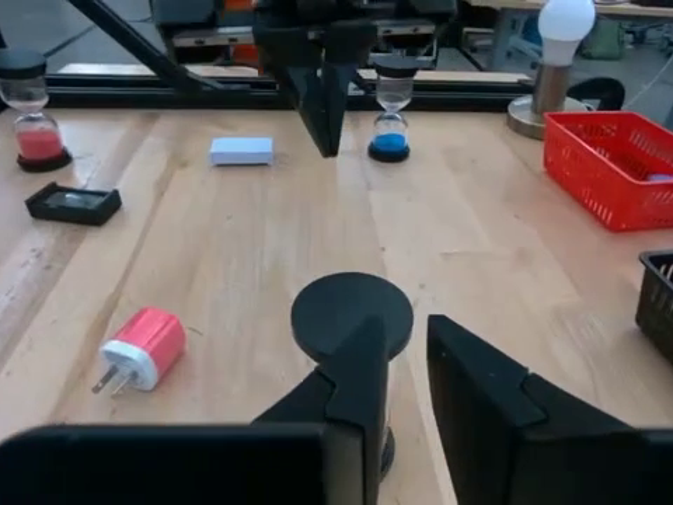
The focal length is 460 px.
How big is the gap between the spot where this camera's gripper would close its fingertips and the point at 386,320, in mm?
57

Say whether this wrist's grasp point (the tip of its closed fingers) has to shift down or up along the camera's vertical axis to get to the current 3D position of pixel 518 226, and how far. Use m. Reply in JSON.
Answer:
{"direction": "up", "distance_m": 0.042}

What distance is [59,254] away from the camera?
1.147 feet

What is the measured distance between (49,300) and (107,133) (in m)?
0.279

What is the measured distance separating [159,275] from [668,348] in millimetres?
340

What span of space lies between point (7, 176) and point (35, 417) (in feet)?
0.978

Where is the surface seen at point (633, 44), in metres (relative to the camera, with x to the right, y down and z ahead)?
(2.727, -1.915, 4.024)

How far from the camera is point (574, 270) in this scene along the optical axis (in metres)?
0.347

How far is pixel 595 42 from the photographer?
380.4 cm

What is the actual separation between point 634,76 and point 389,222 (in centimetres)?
382.7

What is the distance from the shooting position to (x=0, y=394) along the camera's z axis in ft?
0.823

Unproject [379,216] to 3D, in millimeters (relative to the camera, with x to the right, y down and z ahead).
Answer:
(38, -31, 402)

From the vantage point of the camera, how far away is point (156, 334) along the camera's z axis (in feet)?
0.826

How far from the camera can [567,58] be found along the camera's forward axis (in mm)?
510

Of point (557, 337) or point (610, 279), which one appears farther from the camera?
point (610, 279)

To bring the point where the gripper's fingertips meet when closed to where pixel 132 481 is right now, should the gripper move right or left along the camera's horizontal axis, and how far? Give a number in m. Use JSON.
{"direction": "left", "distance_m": 0.033}

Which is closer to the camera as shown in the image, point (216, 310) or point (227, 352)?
point (227, 352)

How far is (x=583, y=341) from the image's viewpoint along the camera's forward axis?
0.288 meters

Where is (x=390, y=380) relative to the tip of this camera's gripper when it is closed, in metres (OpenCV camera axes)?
(0.015, 0.055, 0.154)

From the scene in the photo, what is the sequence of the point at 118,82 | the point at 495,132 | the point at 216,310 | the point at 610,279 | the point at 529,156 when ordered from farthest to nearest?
the point at 118,82, the point at 495,132, the point at 529,156, the point at 610,279, the point at 216,310

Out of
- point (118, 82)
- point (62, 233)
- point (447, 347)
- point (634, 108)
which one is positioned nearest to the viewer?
point (447, 347)

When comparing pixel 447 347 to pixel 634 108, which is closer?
pixel 447 347

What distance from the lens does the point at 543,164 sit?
487mm

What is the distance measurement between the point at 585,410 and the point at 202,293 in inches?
11.29

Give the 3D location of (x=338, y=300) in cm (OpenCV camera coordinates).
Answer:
(0.1, 1.8, 17.3)

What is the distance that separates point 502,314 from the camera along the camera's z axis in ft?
1.009

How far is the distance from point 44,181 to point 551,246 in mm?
460
